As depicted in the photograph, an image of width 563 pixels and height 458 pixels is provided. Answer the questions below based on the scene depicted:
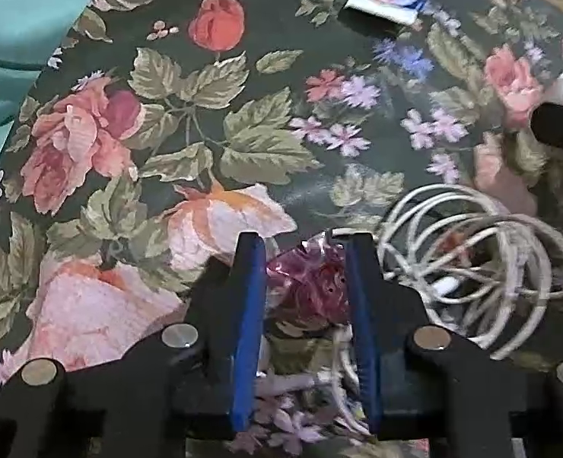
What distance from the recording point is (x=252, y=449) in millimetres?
129

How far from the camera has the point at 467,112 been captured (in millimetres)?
179

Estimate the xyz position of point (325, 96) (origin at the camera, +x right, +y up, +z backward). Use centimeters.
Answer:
(1.5, 4.7, -16.0)

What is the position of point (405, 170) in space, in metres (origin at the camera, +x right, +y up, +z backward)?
(0.042, 0.019, -0.155)

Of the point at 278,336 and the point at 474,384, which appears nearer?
the point at 474,384

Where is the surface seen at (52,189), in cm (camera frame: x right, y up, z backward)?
(-7.8, 1.0, -14.5)

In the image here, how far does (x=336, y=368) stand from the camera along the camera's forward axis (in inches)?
5.01

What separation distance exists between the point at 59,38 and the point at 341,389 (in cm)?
52.7

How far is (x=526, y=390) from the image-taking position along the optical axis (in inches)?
2.72

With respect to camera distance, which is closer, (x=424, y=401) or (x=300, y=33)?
(x=424, y=401)

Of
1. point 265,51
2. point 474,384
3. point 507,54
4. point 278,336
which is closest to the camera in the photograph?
point 474,384

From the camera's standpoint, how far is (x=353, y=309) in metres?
0.101

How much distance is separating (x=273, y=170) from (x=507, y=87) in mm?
146

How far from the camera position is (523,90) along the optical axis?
21.7cm

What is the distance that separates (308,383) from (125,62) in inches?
5.33

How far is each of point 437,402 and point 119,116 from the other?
13.5 cm

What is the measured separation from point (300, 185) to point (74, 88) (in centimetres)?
10.0

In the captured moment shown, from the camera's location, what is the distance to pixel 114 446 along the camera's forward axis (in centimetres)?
6.0

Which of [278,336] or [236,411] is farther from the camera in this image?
[278,336]

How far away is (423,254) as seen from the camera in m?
0.144

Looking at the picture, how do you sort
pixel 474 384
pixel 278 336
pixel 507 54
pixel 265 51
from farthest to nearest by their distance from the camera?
1. pixel 507 54
2. pixel 265 51
3. pixel 278 336
4. pixel 474 384

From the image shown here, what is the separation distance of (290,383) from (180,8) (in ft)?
0.498

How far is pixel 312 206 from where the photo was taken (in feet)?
0.463
